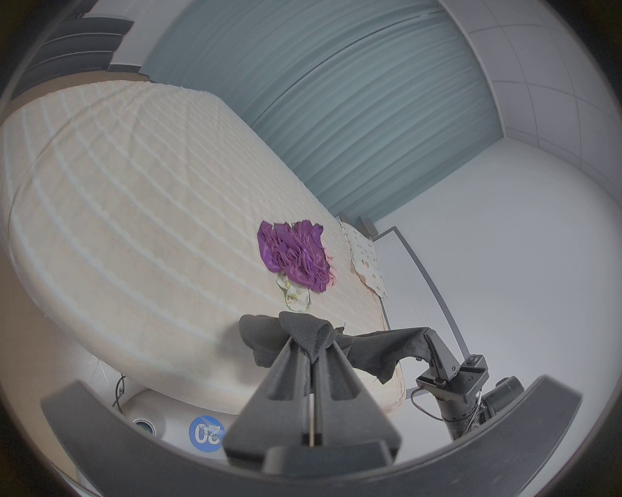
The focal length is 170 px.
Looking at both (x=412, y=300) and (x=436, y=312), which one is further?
(x=412, y=300)

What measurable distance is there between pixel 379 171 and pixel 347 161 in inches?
14.53

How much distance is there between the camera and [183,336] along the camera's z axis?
0.726 feet

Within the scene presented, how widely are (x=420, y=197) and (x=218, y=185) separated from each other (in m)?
2.029

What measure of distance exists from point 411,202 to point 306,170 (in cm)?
125.2

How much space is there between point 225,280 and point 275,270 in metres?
0.170

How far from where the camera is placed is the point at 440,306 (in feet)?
3.054

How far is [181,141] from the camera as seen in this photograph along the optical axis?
42.5 centimetres

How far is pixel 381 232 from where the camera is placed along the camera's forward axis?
1796 mm

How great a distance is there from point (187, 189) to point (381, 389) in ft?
3.532

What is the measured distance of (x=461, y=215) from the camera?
1.198m

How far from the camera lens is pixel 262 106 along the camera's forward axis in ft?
4.011

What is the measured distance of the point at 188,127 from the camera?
480 mm

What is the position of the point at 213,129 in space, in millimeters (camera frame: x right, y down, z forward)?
(-460, -562, 627)

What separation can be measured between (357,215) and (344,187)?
40.2cm

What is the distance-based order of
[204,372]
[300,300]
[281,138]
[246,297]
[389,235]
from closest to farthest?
[204,372] → [246,297] → [300,300] → [281,138] → [389,235]

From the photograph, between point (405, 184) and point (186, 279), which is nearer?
point (186, 279)

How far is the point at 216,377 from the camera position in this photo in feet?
0.740

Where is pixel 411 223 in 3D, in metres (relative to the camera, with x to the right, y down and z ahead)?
(1.053, -0.254, 1.574)

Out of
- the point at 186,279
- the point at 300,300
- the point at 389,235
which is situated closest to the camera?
the point at 186,279

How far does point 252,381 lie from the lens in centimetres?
27.0

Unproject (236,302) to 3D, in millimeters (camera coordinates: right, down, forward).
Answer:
(-164, 122, 351)

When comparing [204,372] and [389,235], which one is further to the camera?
[389,235]
